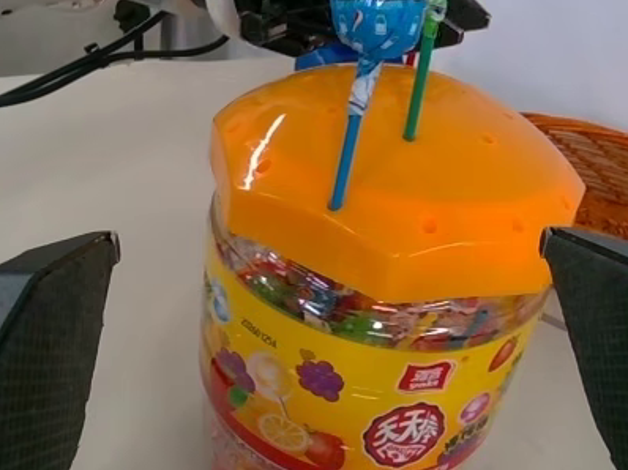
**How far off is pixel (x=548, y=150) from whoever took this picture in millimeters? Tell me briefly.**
216 millimeters from the camera.

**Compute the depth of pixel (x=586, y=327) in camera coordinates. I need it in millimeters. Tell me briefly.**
Around 92 millimeters.

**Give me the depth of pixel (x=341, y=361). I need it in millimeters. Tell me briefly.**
Pixel (x=341, y=361) sits about 197 millimeters away.

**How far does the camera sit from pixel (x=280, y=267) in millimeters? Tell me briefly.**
About 194 millimeters from the camera.

